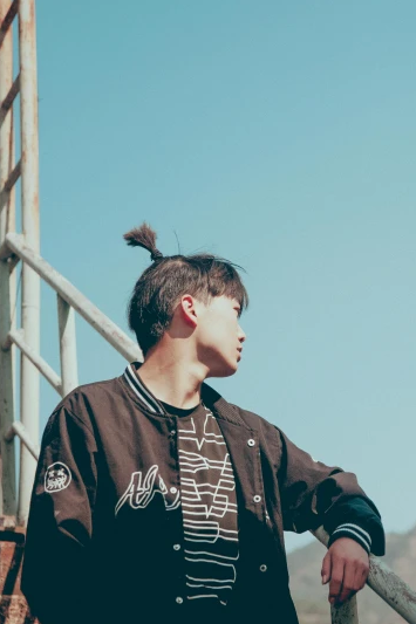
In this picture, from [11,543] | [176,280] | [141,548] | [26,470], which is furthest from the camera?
[26,470]

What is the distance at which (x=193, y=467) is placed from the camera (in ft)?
6.37

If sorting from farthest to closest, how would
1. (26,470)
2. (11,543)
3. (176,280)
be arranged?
(26,470)
(11,543)
(176,280)

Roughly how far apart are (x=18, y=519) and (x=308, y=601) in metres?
79.6

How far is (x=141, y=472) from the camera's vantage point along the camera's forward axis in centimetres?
189

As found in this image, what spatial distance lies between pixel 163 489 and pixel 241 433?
269 mm

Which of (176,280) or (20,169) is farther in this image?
(20,169)

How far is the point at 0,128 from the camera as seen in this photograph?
493 centimetres

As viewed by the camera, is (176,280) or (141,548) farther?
(176,280)

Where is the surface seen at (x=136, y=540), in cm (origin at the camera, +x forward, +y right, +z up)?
(181, -13, -42)

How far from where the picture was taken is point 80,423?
1926mm

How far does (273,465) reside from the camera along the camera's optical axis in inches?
81.0

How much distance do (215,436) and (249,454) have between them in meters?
0.08

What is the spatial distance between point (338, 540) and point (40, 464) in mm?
600

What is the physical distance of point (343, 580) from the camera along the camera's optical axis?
1856 millimetres

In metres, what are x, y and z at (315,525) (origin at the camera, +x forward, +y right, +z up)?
(2.05, 0.23, -0.45)

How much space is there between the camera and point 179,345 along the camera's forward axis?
2.12m

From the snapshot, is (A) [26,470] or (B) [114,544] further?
(A) [26,470]

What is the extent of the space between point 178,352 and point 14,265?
233 cm

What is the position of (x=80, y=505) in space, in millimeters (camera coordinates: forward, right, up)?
(1810, -236, -358)

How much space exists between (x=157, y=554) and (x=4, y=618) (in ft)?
3.96

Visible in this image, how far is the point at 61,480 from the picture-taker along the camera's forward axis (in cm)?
183

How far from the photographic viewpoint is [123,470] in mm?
1880
